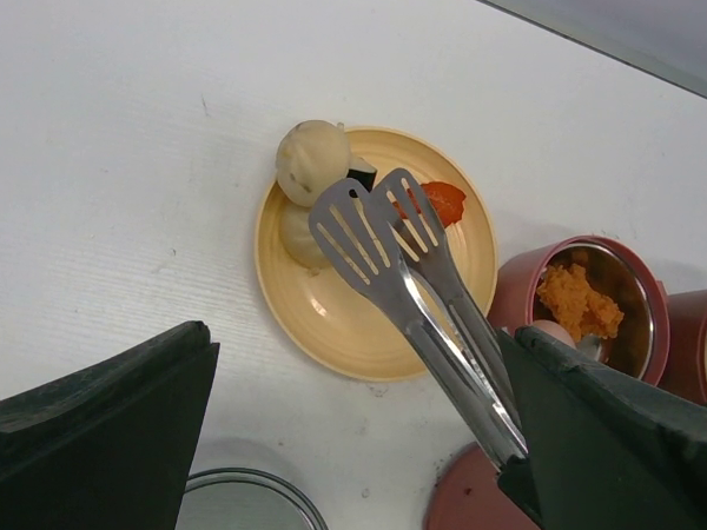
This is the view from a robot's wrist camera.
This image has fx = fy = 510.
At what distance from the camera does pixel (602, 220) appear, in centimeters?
50.0
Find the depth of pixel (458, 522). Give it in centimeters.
39.8
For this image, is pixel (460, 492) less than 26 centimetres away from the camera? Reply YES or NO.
NO
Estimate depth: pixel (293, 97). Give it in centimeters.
42.2
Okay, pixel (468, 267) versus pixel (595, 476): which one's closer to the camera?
pixel (595, 476)
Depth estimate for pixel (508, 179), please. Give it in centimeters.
47.4
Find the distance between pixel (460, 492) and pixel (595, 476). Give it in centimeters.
35.0
